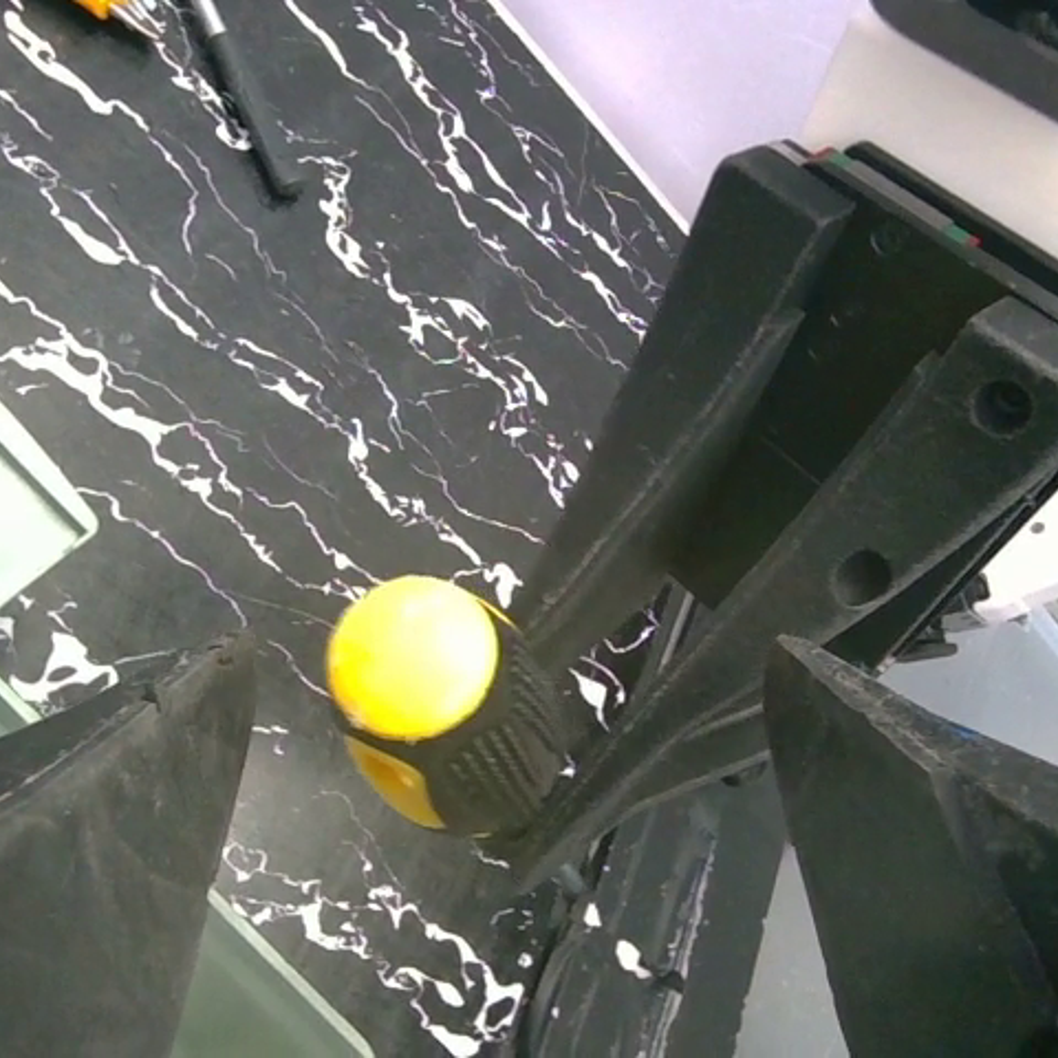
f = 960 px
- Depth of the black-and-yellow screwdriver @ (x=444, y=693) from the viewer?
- About 113 millimetres.
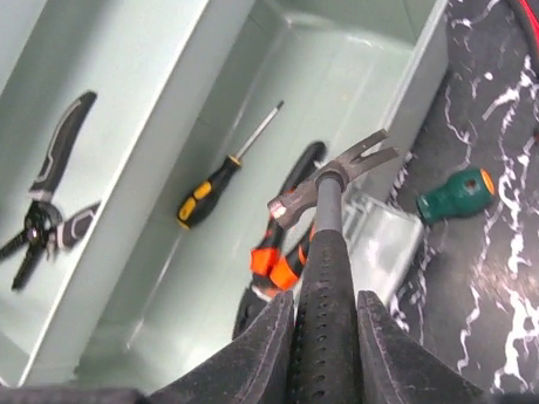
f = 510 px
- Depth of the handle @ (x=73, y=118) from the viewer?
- About 421 millimetres.
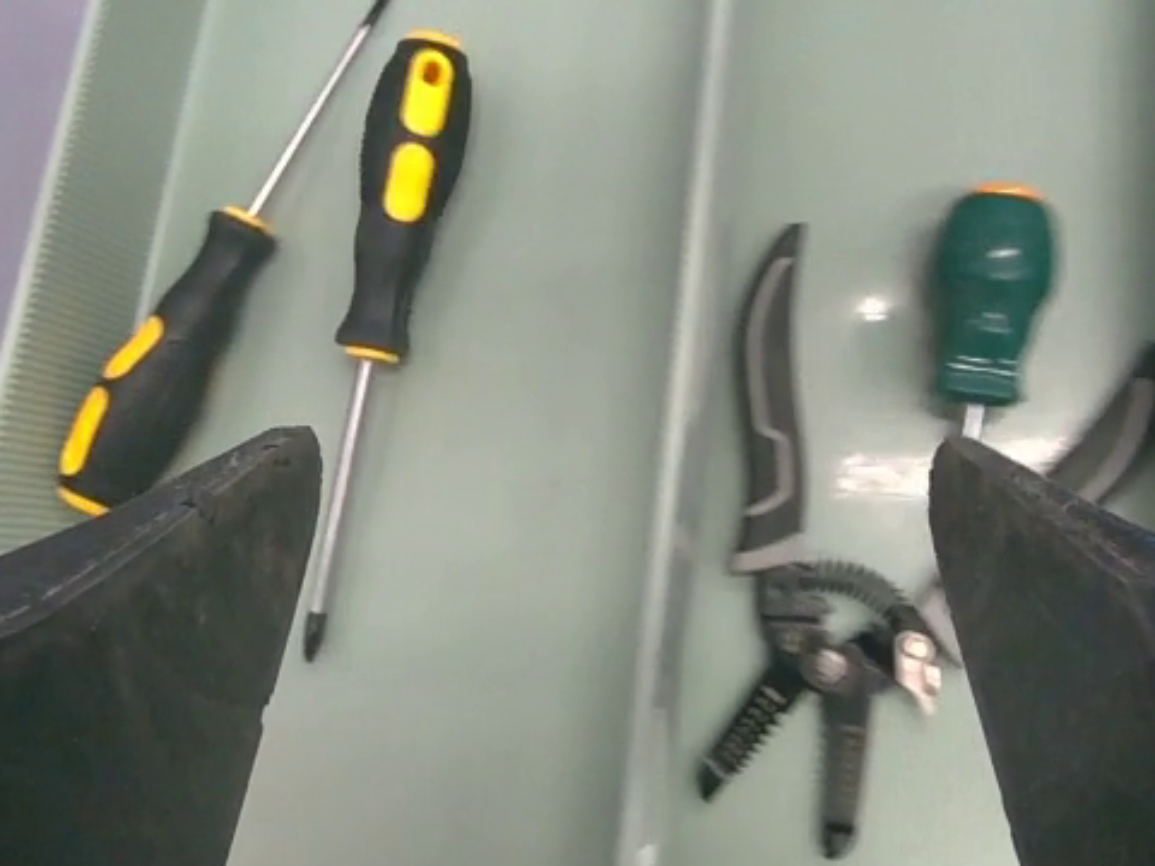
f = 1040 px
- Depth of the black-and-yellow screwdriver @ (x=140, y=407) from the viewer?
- About 255 millimetres.
